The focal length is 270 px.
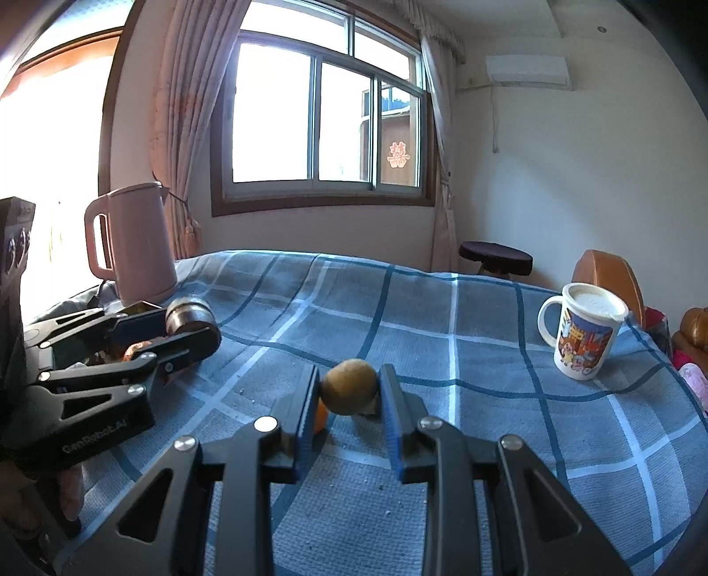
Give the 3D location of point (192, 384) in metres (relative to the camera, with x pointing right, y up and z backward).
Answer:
(-0.157, -0.083, -0.237)

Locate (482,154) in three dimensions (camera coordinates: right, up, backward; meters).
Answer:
(1.260, 1.370, -1.999)

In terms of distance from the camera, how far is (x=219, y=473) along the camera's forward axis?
6.1cm

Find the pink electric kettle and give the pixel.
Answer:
[132, 239]

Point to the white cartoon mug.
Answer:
[581,336]

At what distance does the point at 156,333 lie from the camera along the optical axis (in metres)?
0.150

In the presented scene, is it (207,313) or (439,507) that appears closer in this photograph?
(439,507)

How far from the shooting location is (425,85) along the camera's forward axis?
5.753 feet

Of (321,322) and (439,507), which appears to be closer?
(439,507)

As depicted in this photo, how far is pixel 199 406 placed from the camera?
0.689ft

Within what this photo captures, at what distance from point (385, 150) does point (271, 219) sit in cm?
114.7

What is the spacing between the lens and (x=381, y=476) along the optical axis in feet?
0.524

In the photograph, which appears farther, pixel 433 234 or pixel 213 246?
pixel 433 234

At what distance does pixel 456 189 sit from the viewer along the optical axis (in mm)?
2316

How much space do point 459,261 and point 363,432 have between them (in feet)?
8.026

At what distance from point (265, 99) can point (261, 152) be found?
1.053 feet

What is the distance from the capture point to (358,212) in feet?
5.627

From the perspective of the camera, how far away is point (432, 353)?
0.303m

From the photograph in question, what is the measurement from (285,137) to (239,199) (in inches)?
18.93

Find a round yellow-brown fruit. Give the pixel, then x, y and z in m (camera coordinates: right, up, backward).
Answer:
(349, 387), at (0.002, -0.035, -0.109)
